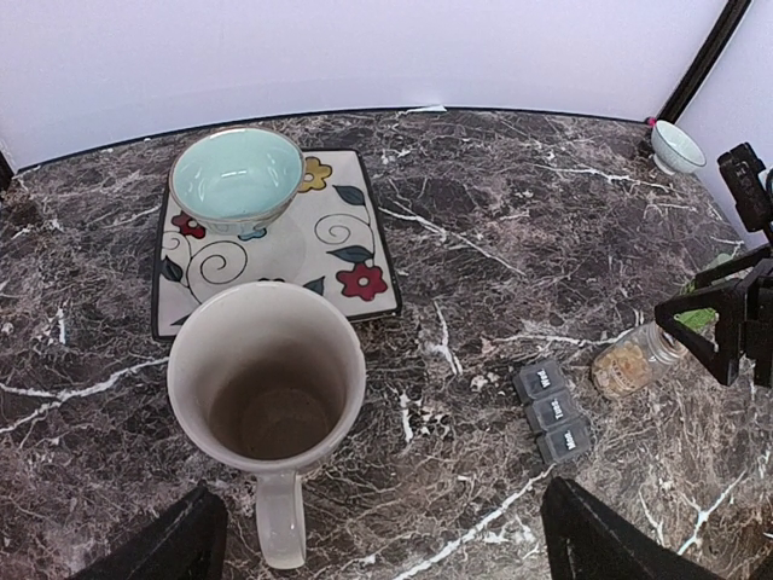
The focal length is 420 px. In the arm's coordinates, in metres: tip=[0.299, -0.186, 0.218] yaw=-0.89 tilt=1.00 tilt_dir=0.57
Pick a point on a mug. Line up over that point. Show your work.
Mug: at (267, 371)
Going straight down, the gripper lands at: (338, 523)
Error right in the image ≈ -0.054 m
Error up in the image ≈ 0.097 m
Image right, in the arm's axes = (cos(yaw), sin(yaw)) = (cos(-0.89), sin(-0.89)) = (0.629, -0.777)
Image up, in the arm's axes = (-sin(yaw), cos(yaw)) = (0.777, 0.629)
Move = error right × image right + error up × image up = -0.054 × (0.629, -0.777) + 0.097 × (0.777, 0.629) = (0.041, 0.103) m
Goal = tip + move = (0.299, -0.186) + (0.041, 0.103) = (0.340, -0.083) m
Distance to move = √(0.041² + 0.103²) = 0.111 m
Lined up before moving (within 0.02 m)? 0.111 ≥ 0.02, so no
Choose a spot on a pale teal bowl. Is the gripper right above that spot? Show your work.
Pale teal bowl: at (237, 178)
Going straight down, the gripper lands at: (338, 523)
Error right in the image ≈ -0.108 m
Error up in the image ≈ 0.283 m
Image right, in the arm's axes = (cos(yaw), sin(yaw)) = (cos(-0.89), sin(-0.89)) = (0.629, -0.777)
Image up, in the arm's axes = (-sin(yaw), cos(yaw)) = (0.777, 0.629)
Move = error right × image right + error up × image up = -0.108 × (0.629, -0.777) + 0.283 × (0.777, 0.629) = (0.152, 0.262) m
Goal = tip + move = (0.299, -0.186) + (0.152, 0.262) = (0.451, 0.076) m
Distance to move = √(0.152² + 0.262²) = 0.303 m
Lined up (within 0.02 m)? 0.303 ≥ 0.02, so no
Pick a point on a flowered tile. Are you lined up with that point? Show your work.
Flowered tile: at (326, 247)
Going straight down, the gripper lands at: (338, 523)
Error right in the image ≈ -0.017 m
Error up in the image ≈ 0.234 m
Image right, in the arm's axes = (cos(yaw), sin(yaw)) = (cos(-0.89), sin(-0.89)) = (0.629, -0.777)
Image up, in the arm's axes = (-sin(yaw), cos(yaw)) = (0.777, 0.629)
Move = error right × image right + error up × image up = -0.017 × (0.629, -0.777) + 0.234 × (0.777, 0.629) = (0.171, 0.160) m
Goal = tip + move = (0.299, -0.186) + (0.171, 0.160) = (0.470, -0.026) m
Distance to move = √(0.171² + 0.160²) = 0.234 m
Lined up (within 0.02 m)? 0.234 ≥ 0.02, so no
